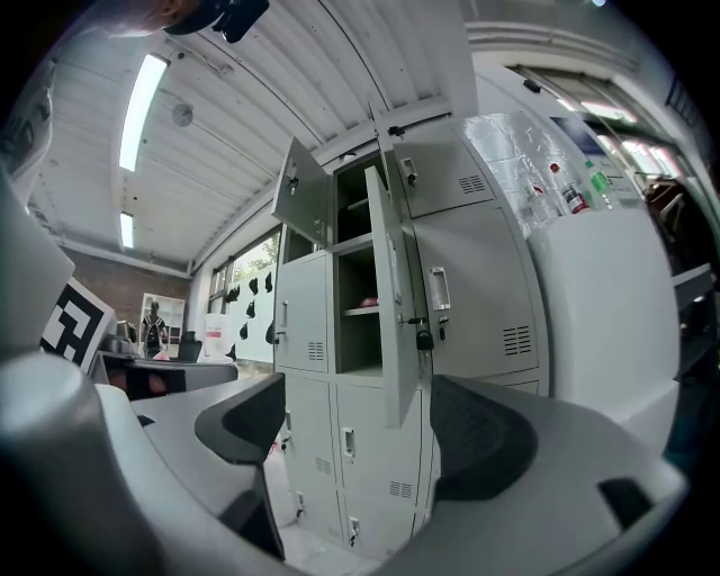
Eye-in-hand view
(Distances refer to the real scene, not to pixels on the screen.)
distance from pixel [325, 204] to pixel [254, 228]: 81 inches
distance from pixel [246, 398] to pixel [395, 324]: 7 inches
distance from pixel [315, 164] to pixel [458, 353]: 34 inches
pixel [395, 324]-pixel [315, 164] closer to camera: Pixel [395, 324]
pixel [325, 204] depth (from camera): 26 inches
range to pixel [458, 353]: 14 inches
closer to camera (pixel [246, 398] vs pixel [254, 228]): Pixel [246, 398]
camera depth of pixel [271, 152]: 54 inches
